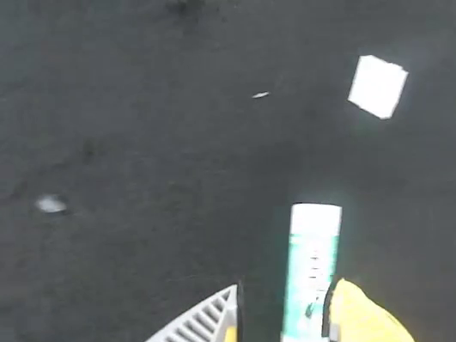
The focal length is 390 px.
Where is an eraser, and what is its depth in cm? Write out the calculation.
Location: (378, 85)
Edges: (368, 112), (385, 61)
Span in pixels = √((385 - 368)² + (112 - 61)²) = 54 px
Physical span ≈ 2.6 cm
Depth = focal length × physical span / span in pixels = 390 × 2.6 / 54 = 18.8 cm
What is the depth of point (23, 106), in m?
0.158
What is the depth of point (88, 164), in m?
0.167
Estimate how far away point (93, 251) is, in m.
0.174
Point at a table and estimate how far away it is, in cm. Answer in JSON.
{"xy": [129, 129], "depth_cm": 16.5}
